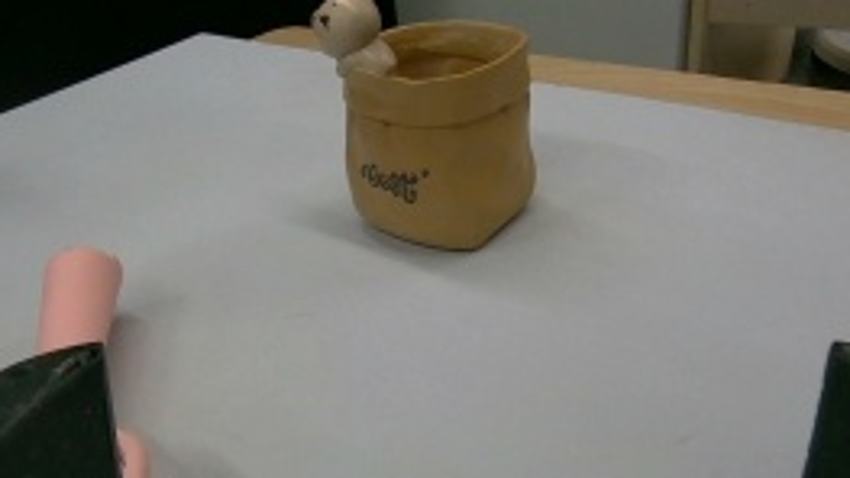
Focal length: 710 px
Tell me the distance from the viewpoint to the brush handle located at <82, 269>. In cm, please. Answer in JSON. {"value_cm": 27.7}
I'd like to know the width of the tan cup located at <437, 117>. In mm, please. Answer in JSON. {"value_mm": 76}
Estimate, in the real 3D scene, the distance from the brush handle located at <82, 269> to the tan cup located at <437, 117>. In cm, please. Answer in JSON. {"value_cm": 15.1}
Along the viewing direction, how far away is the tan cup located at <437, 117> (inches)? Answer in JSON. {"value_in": 10.5}
